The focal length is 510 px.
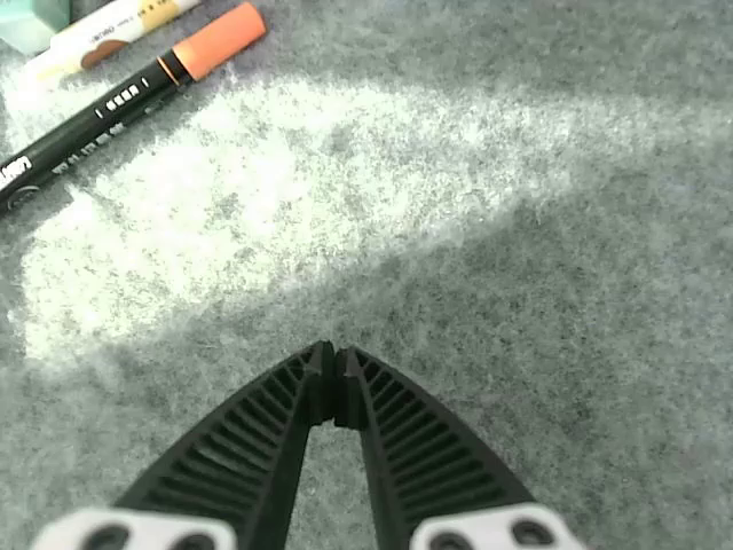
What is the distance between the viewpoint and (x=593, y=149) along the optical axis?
0.460ft

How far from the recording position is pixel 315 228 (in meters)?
0.142

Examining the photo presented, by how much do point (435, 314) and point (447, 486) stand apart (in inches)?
2.27

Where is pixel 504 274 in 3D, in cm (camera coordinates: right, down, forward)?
(3.4, 0.0, 13.8)

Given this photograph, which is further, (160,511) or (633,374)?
(633,374)

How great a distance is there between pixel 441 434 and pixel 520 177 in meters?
0.077

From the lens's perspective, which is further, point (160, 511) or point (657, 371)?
point (657, 371)

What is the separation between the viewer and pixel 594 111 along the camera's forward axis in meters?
0.141

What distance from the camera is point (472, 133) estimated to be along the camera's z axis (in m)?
0.143

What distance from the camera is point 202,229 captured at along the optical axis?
144 millimetres

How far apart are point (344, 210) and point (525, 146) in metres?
0.052

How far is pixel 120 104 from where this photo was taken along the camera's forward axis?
0.141 metres

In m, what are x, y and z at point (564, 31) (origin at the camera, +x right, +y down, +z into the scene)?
(0.052, -0.068, 0.145)

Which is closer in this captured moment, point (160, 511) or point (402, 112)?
point (160, 511)

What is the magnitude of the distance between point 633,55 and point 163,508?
0.154 metres

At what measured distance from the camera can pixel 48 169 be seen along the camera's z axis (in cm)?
14.2

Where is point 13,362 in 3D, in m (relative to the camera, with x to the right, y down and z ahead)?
(-0.101, 0.024, 0.143)

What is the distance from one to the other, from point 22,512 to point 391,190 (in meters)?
0.132

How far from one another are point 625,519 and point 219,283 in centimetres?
12.1

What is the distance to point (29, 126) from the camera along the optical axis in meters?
0.151

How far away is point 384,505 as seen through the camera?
0.276 ft
